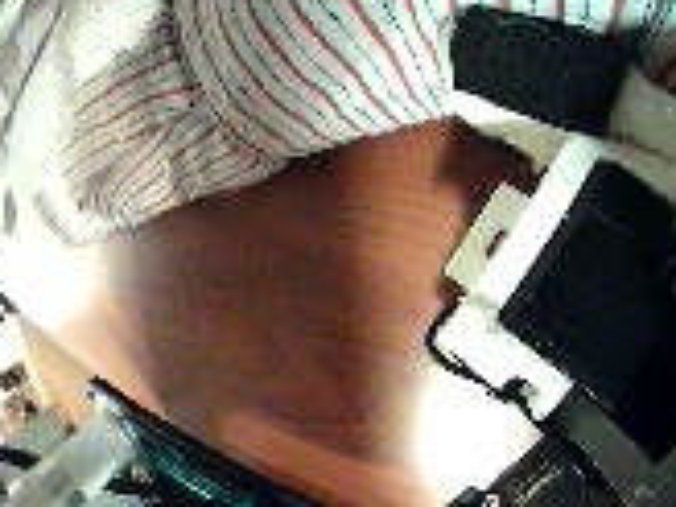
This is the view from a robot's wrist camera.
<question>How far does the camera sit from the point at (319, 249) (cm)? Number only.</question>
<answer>11.3</answer>
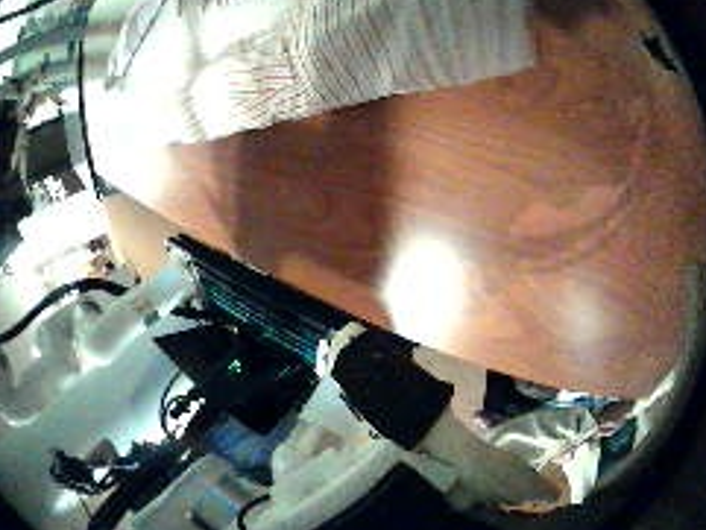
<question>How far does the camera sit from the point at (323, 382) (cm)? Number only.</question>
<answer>33.8</answer>
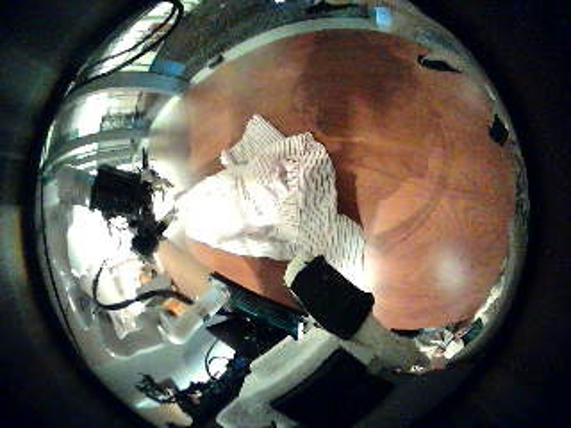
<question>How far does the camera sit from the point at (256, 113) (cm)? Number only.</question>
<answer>21.0</answer>
